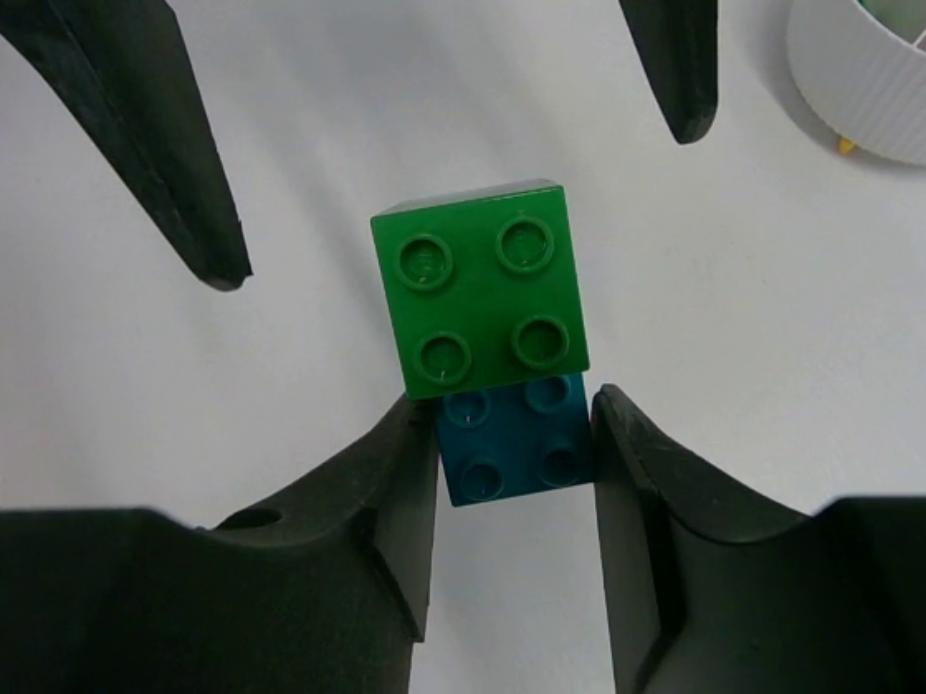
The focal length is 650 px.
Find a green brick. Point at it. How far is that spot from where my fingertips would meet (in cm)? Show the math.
Where the fingertips would meet: at (517, 404), depth ≈ 14.9 cm
Green brick: at (478, 265), depth ≈ 11.1 cm
Forward = object depth − fingertip depth = 11.1 − 14.9 = -3.8 cm
Right of the fingertips ≈ -0.6 cm
Down from the fingertips ≈ -2.9 cm
Total distance = √(forward² + right² + down²) = √((-3.8)² + (-0.6)² + (-2.9)²) = 4.8 cm
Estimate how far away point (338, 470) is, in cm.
9.5
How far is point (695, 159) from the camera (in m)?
0.359
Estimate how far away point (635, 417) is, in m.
0.122
